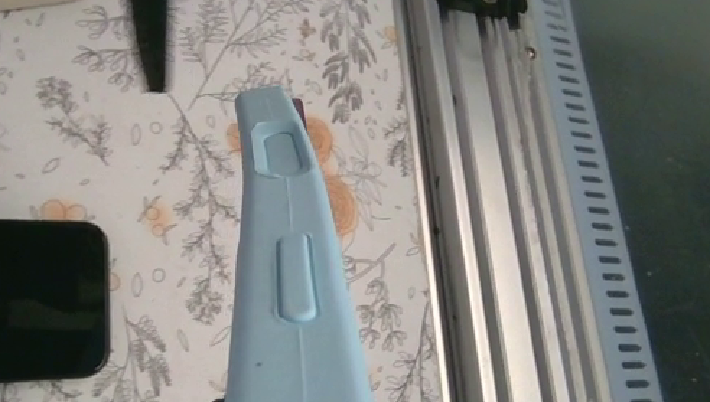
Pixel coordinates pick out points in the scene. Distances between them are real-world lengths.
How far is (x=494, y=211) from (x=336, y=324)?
0.34 m

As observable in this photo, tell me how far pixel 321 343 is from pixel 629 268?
40.6 cm

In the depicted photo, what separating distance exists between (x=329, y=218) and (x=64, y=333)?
0.727 ft

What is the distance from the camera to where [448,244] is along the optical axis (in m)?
0.37

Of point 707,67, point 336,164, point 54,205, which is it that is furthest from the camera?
point 707,67

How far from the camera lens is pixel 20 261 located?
0.26 meters

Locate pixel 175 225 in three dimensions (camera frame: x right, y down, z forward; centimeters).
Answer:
(-9.0, 1.2, 30.4)

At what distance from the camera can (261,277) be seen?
0.07m

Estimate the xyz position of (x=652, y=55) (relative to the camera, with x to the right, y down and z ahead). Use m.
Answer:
(0.229, -0.113, 0.518)

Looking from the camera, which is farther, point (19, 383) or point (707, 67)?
point (707, 67)

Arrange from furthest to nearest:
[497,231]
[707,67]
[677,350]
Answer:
[707,67] → [677,350] → [497,231]

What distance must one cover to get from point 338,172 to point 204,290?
0.345ft

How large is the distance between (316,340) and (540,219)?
14.34 inches

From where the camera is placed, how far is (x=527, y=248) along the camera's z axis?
397 millimetres

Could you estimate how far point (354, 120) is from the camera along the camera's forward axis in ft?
1.23

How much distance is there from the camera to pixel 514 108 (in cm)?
43.2

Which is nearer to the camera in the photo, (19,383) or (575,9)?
(19,383)

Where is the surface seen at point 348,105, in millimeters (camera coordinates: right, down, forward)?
(-5, -57, 377)

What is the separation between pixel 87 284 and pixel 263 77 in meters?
0.15

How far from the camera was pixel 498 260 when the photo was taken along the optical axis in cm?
38.4

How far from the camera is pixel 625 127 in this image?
473mm

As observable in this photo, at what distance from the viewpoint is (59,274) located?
265 millimetres
